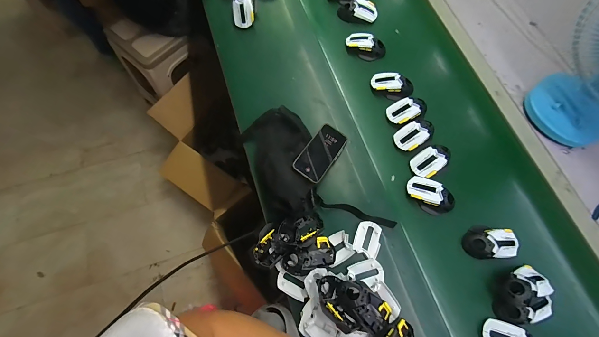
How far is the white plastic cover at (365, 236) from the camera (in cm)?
63.3
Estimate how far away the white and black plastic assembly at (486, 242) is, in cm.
63.3
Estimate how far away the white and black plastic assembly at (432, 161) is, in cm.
68.6
